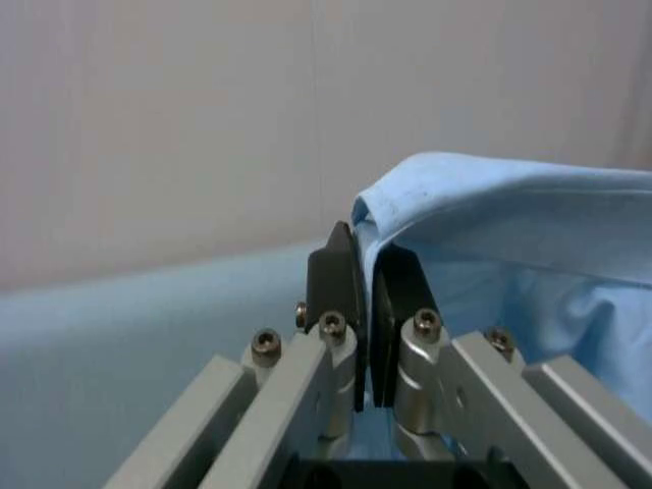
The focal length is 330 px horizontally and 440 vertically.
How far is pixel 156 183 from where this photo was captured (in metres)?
0.563

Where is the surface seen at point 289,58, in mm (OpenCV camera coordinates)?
(-56, -231, 539)

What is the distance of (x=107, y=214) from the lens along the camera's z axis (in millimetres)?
566

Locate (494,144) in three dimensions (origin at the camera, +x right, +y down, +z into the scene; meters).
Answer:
(0.350, -0.158, 0.674)

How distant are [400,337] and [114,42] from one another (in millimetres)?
603

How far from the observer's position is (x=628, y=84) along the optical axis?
681 millimetres

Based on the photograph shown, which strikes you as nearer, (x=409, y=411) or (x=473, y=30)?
(x=409, y=411)

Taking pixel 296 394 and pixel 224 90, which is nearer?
pixel 296 394

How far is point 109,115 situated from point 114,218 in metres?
0.129

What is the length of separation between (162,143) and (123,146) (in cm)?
6.3

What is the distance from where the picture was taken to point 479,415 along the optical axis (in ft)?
0.235

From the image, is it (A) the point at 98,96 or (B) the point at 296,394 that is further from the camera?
(A) the point at 98,96

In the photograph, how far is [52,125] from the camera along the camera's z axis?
0.529m

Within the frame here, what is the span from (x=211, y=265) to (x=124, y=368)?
19.2 cm

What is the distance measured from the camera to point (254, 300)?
0.591 meters

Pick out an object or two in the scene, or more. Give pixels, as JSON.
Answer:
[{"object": "shirt", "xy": [508, 214]}]

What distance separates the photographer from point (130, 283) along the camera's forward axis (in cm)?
58.9

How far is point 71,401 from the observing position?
55.5 cm
